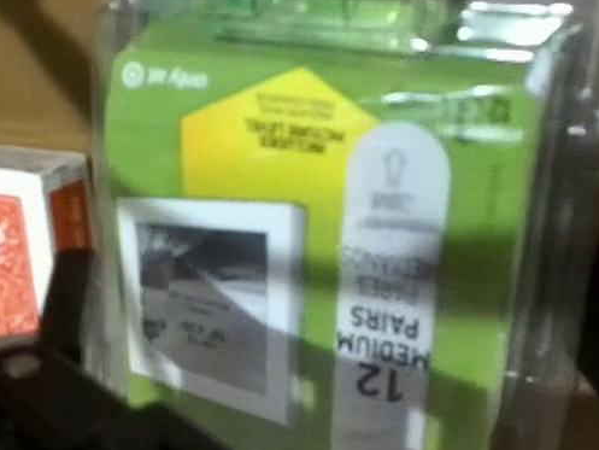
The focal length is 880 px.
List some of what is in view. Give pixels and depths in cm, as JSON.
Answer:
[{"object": "packet", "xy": [313, 126], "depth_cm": 14.1}]

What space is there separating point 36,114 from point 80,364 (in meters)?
0.109

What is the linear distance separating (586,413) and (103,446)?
4.84 inches

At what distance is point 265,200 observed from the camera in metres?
0.147

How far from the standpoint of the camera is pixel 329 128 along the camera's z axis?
0.462ft

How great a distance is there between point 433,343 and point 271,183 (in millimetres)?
37

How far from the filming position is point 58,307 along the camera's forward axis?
0.424 feet

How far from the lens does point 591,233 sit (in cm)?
16.3

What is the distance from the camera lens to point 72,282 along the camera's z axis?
0.448 feet

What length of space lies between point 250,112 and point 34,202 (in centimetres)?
6.9

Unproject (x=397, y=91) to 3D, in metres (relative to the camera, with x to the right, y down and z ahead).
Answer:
(0.014, -0.020, 0.137)

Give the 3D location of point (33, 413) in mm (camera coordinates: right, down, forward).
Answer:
(-32, 22, 103)

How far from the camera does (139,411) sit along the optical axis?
97mm

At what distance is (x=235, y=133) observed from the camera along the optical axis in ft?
0.478

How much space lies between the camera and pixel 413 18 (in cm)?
14.7
